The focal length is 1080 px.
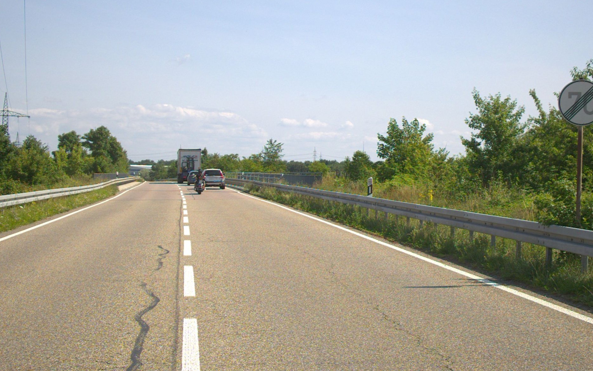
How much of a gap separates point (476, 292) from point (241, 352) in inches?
205

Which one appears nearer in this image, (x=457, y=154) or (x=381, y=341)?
(x=381, y=341)

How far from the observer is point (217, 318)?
10986 mm

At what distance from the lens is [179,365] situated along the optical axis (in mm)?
8314

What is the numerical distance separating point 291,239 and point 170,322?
1218 cm

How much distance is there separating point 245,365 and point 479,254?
9.01 metres

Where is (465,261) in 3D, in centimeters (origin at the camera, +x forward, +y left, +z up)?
(1712, -267, -119)

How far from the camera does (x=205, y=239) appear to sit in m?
22.8

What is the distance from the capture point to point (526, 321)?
10873 mm

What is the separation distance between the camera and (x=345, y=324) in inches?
416

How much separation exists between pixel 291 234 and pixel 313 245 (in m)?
3.80

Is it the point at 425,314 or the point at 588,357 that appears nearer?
the point at 588,357

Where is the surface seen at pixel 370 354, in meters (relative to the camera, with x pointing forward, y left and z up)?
(8.90, -0.61, -1.37)

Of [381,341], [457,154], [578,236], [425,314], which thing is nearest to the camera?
[381,341]

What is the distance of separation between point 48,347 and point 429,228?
1298 cm

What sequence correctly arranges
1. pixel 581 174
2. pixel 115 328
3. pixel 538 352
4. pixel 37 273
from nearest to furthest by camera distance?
pixel 538 352 < pixel 115 328 < pixel 37 273 < pixel 581 174

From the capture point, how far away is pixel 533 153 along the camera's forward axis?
38863 mm

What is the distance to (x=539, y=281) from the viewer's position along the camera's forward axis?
13743 mm

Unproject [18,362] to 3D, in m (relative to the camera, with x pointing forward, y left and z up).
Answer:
(8.48, 2.17, -1.37)

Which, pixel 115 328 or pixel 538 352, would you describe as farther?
pixel 115 328

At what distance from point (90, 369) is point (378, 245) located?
12917 millimetres

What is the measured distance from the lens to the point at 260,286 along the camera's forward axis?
45.6 ft

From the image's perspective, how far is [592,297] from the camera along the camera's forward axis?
1214cm
